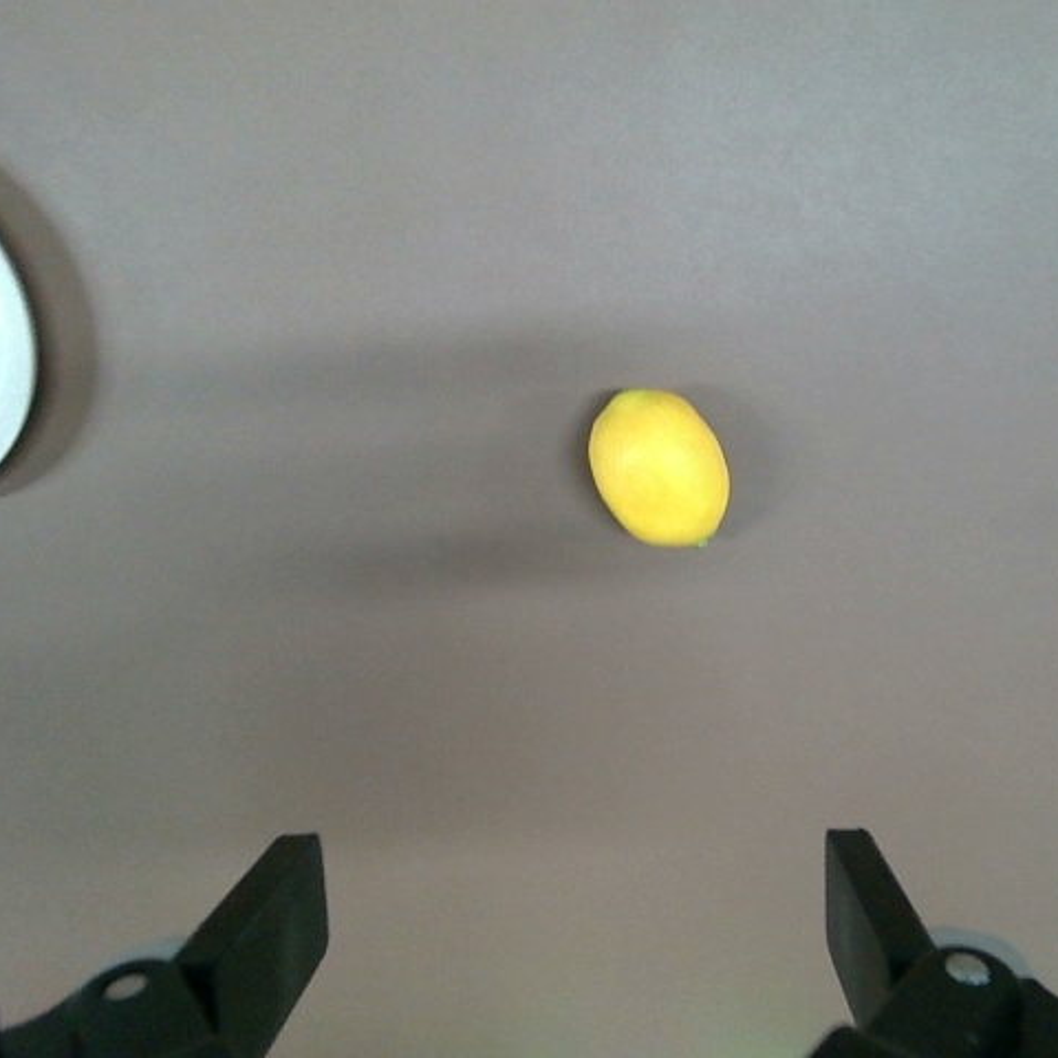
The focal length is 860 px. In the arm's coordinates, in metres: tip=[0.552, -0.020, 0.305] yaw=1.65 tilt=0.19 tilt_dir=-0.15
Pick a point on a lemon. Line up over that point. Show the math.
Lemon: at (655, 452)
Going straight down, the gripper lands at: (629, 493)
Error right in the image ≈ 0.013 m
Error up in the image ≈ 0.020 m
Image right, in the arm's axes = (cos(yaw), sin(yaw)) = (cos(1.65), sin(1.65)) = (-0.079, 0.997)
Image up, in the arm's axes = (-sin(yaw), cos(yaw)) = (-0.997, -0.079)
Move = error right * image right + error up * image up = 0.013 * (-0.079, 0.997) + 0.020 * (-0.997, -0.079) = (-0.021, 0.011) m
New position = tip + move = (0.552, -0.020) + (-0.021, 0.011) = (0.531, -0.009) m
Distance to move = sqrt((-0.021)^2 + 0.011^2) = 0.024 m
Lined up to begin with (within 0.02 m)? 0.024 >= 0.02, so no
